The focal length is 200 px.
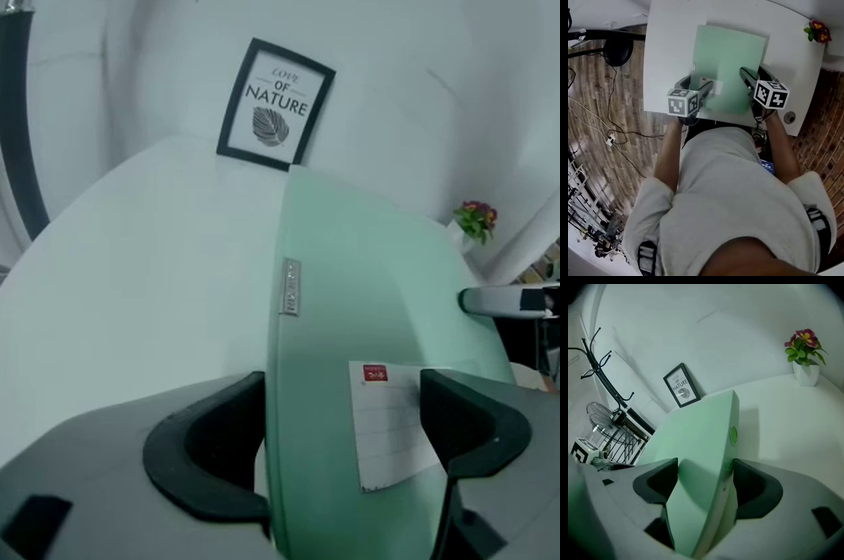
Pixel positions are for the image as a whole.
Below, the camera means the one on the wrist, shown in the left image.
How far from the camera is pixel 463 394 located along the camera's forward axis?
0.048m

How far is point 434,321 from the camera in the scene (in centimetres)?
10.6

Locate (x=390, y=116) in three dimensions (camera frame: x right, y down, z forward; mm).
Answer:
(196, -327, 289)

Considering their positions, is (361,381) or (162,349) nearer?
(361,381)

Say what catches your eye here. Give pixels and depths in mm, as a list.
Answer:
- folder (349, 309): 104 mm

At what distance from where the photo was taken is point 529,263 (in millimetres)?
337

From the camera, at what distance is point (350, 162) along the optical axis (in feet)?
1.221

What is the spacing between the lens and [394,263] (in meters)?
0.121

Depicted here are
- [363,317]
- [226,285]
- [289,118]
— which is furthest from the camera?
[289,118]

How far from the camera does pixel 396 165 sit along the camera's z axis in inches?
14.12

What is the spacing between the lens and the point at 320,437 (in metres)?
0.074

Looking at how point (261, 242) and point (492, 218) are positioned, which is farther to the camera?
point (492, 218)

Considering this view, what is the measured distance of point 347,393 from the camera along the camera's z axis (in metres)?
0.086

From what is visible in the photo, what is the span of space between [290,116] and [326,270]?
336mm

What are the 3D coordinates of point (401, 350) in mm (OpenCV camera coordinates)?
(66, 42, 97)

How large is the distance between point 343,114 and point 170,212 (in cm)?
34.3

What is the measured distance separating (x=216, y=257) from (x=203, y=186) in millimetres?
129

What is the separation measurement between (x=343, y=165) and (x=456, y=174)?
0.990ft
